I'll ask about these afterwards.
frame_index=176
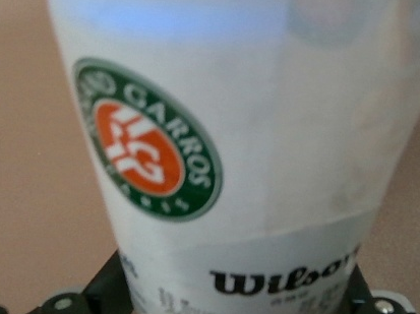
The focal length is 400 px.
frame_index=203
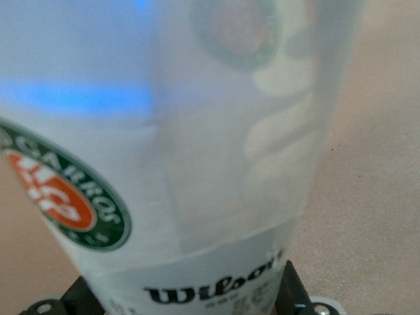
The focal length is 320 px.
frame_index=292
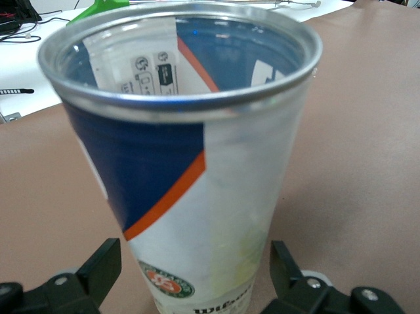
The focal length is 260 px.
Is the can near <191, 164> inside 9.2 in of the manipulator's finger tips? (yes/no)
Yes.
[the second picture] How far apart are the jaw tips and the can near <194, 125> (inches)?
roughly 4.6 in
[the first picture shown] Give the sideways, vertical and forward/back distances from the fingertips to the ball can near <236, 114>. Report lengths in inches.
You'd move 0.3 in right, 2.9 in up and 3.8 in back.
